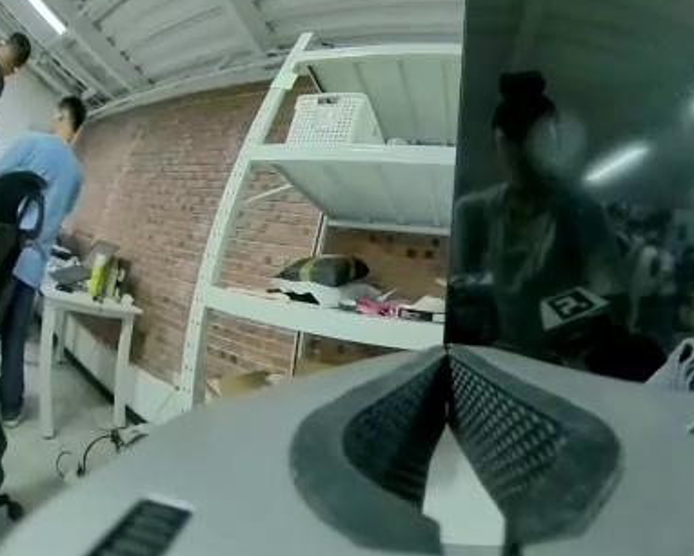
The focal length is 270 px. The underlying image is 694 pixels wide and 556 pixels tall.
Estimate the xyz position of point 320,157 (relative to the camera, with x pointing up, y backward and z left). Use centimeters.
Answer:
(30.8, -68.9, 8.1)

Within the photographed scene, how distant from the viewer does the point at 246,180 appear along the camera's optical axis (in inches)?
31.13

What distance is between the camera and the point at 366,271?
1137mm

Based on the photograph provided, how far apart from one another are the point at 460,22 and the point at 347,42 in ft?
2.879

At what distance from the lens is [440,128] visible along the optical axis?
1.032 metres

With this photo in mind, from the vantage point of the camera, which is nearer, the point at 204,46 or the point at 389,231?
the point at 389,231

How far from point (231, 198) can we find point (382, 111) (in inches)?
28.38

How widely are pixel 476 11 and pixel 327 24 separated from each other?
203.2 centimetres

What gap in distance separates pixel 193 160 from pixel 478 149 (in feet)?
7.379

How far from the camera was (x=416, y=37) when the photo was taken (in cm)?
140.8

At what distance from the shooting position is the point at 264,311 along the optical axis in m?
0.664

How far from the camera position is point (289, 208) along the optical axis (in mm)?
1507

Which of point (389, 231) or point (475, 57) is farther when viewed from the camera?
point (389, 231)

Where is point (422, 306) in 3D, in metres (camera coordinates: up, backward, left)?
(-0.084, -0.766, -0.207)

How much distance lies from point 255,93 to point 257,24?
535mm

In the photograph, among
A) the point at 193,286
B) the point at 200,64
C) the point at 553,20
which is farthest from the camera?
the point at 200,64

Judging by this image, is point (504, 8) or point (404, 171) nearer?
point (504, 8)

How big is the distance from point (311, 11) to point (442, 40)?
98.4 cm

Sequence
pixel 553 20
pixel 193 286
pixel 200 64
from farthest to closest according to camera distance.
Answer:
pixel 200 64, pixel 193 286, pixel 553 20

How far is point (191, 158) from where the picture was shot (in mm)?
1924

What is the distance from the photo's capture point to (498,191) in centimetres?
18.5

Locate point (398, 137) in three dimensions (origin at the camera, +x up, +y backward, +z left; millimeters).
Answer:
(675, -1194, -222)

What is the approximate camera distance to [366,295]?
107.8 cm
